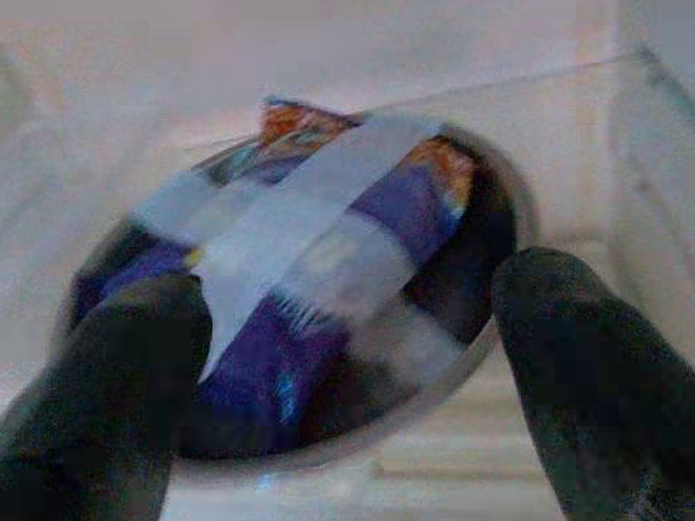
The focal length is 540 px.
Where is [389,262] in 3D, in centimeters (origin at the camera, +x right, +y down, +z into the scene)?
(1.3, 0.1, 17.3)

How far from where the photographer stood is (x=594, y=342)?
0.071 m

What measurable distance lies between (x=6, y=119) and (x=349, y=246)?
0.910 ft

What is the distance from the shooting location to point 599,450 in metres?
0.066

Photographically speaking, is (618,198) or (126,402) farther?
(618,198)

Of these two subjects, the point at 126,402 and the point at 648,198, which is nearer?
the point at 126,402

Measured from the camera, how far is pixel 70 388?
0.063 m

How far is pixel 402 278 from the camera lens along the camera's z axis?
0.570 ft

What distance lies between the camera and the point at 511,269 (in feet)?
0.321

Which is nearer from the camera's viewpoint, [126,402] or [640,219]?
[126,402]

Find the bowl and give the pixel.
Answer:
(464, 293)

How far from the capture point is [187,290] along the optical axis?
9.1 centimetres

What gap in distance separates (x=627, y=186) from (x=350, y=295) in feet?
0.590

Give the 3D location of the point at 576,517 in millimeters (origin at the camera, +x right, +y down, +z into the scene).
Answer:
(30, 34, 72)

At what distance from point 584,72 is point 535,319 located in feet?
0.723

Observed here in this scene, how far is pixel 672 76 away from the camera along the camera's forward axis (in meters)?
0.206

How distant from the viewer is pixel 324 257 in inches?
6.57
